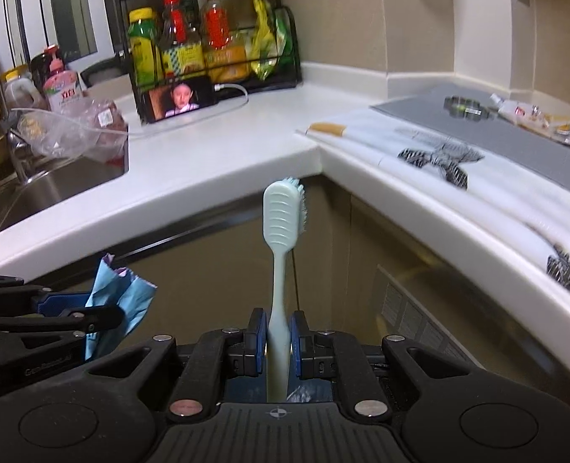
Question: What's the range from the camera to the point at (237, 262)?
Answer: 43.1 cm.

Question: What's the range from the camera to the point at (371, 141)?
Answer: 33.3 cm.

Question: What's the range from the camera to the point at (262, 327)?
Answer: 11.1 cm.

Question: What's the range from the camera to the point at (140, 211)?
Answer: 31.9 cm.

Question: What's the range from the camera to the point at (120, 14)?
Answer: 57.2 cm.

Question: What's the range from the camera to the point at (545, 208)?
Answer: 21.7 cm.

